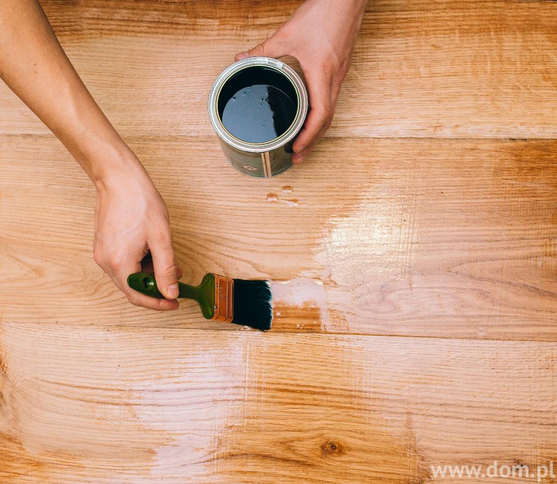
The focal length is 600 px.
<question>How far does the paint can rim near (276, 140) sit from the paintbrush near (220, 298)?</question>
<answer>About 17.5 centimeters</answer>
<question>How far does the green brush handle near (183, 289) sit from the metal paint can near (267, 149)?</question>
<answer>About 16.6 centimeters</answer>
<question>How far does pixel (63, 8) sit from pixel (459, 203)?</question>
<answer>About 53.7 centimeters</answer>
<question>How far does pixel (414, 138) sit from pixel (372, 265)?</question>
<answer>About 15.9 centimeters</answer>
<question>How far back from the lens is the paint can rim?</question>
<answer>About 60.5 centimeters</answer>
